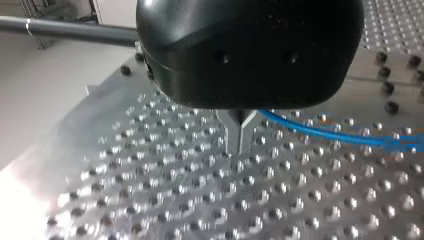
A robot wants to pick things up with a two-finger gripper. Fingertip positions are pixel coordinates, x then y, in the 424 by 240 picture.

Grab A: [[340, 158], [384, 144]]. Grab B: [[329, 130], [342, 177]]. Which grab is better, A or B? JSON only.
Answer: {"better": "B", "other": "too_narrow"}

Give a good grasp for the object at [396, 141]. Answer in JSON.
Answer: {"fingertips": [[325, 181], [328, 124]]}

